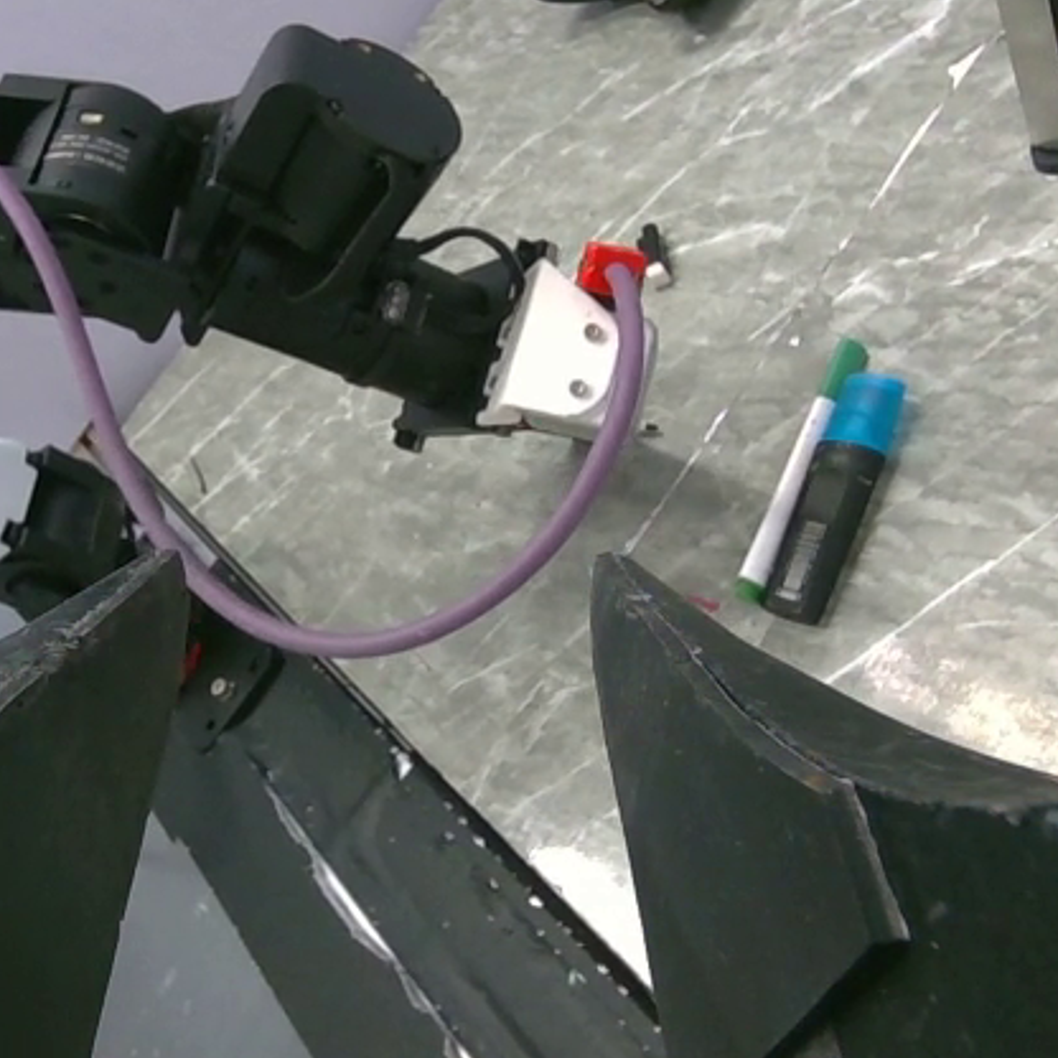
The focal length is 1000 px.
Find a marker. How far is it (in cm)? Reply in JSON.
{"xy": [848, 461], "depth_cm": 39.1}
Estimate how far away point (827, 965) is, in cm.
6.3
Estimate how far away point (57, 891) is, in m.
0.098
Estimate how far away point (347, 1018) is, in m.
0.419
